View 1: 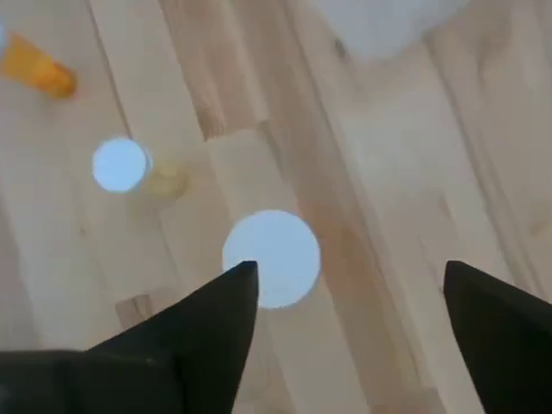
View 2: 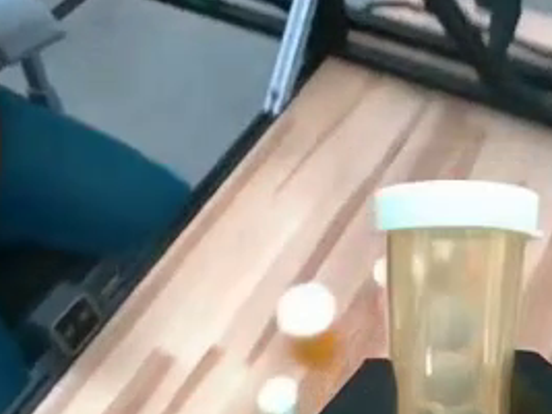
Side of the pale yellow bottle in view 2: right.
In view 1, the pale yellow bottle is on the left.
